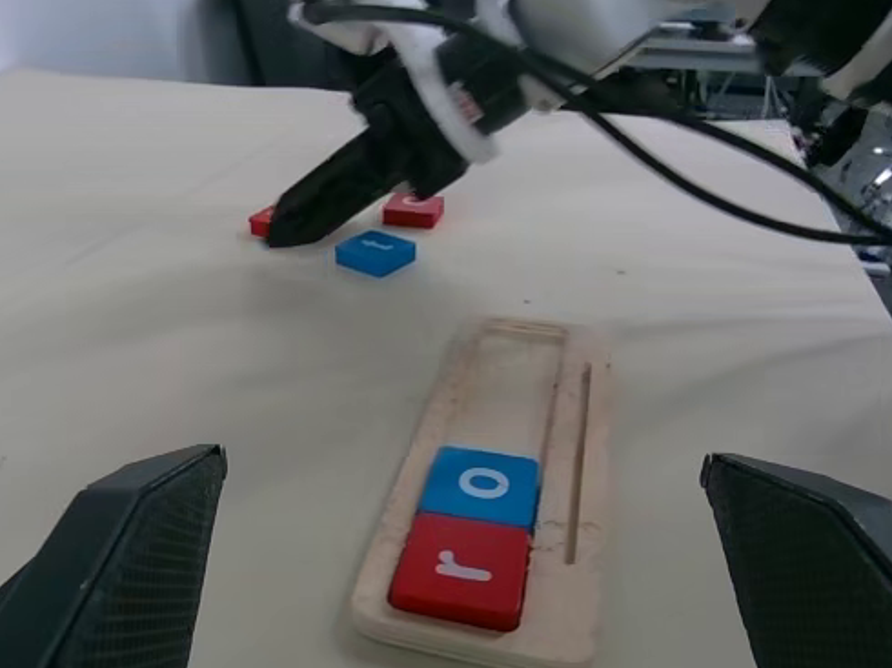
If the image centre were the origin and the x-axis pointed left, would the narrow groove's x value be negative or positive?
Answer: negative
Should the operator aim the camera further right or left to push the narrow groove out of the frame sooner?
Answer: left
